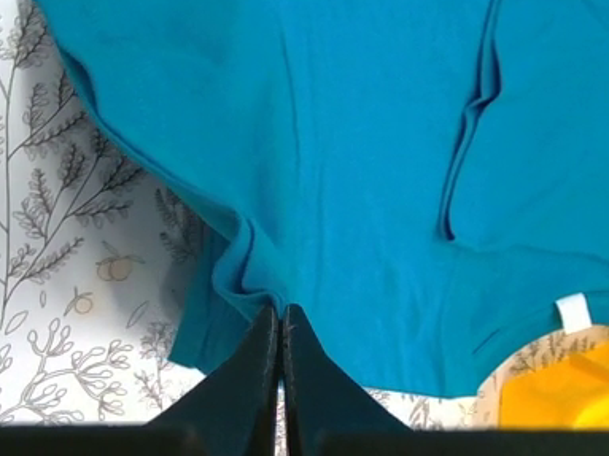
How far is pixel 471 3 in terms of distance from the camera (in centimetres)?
30.7

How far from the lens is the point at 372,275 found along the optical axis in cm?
31.5

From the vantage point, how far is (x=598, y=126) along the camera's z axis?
369mm

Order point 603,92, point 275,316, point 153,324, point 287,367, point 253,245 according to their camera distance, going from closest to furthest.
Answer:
point 287,367 < point 275,316 < point 253,245 < point 153,324 < point 603,92

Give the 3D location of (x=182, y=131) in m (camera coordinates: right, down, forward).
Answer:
(-0.044, -0.035, 0.224)

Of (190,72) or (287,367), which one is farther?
(190,72)

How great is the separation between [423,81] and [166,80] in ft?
0.442

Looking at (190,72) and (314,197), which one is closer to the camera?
(190,72)

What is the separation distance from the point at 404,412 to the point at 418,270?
8.5 centimetres

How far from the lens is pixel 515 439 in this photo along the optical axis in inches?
1.33

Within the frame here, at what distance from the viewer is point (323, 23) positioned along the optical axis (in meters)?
0.271

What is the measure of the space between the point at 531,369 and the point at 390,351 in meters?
0.121

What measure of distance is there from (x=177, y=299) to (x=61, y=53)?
11.0 centimetres

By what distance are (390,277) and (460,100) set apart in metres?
0.096

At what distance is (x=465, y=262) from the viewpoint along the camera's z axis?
1.124 feet

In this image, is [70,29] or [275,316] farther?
[70,29]

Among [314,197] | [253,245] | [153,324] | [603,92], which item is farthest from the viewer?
[603,92]

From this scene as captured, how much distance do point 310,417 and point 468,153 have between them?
0.262m

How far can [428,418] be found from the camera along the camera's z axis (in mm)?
362

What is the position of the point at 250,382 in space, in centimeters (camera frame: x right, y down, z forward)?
(-0.8, 2.4, 9.5)

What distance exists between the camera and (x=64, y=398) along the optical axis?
9.91 inches

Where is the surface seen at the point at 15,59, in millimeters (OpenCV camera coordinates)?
(-102, -59, 217)

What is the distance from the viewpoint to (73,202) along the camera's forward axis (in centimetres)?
23.7
